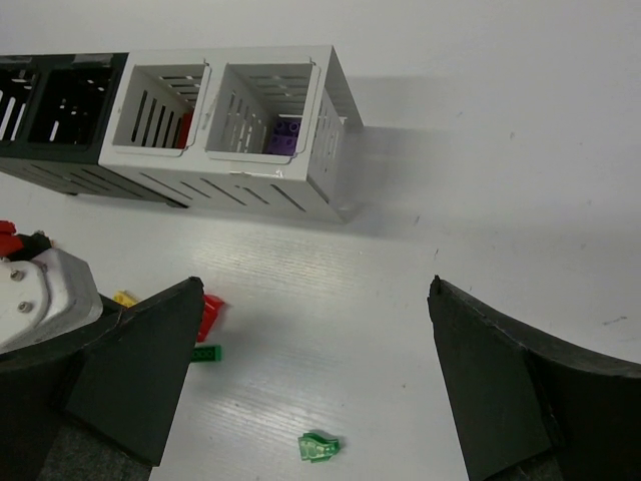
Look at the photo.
Please determine whether the containers at [260, 185] is within 42 centimetres of the gripper's fingertips in straight-line distance.
A: No
B: Yes
-> B
Determine whether the gripper lies to the right or left of the purple lego at [285, 135] in image coordinates.
A: left
B: right
-> B
